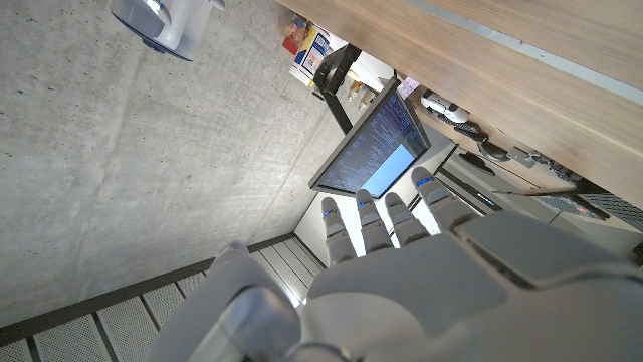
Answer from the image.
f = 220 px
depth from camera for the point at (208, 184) around 126.4 cm
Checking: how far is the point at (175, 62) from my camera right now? around 81.5 cm
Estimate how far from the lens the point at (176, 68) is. around 82.8 cm
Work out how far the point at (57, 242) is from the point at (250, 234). around 116.9 cm
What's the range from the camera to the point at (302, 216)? around 260.0 cm
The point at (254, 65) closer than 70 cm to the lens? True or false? false
